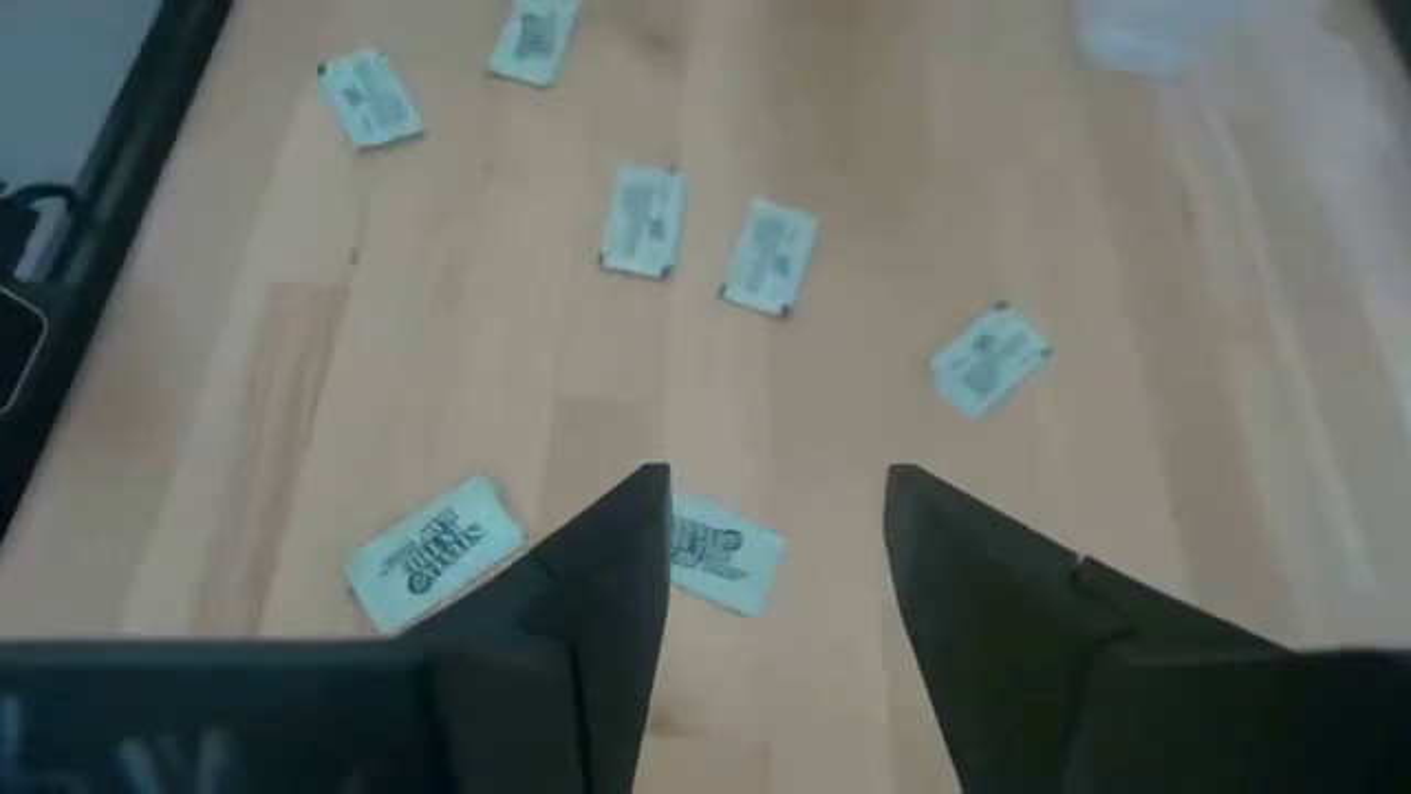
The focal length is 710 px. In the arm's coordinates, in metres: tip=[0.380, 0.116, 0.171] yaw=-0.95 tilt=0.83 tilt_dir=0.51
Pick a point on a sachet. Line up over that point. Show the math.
Sachet: at (722, 550)
Spot straight below the gripper: (673, 655)
Error right in the image ~ 0.019 m
Error up in the image ~ 0.040 m
Image right, in the arm's axes = (cos(yaw), sin(yaw)) = (cos(-0.95), sin(-0.95)) = (0.582, -0.813)
Image up, in the arm's axes = (-sin(yaw), cos(yaw)) = (0.813, 0.582)
Move = error right * image right + error up * image up = 0.019 * (0.582, -0.813) + 0.040 * (0.813, 0.582) = (0.044, 0.008) m
New position = tip + move = (0.380, 0.116) + (0.044, 0.008) = (0.424, 0.124) m
Distance to move = sqrt(0.044**2 + 0.008**2) = 0.045 m
Lined up already (within 0.02 m)? 0.045 >= 0.02, so no
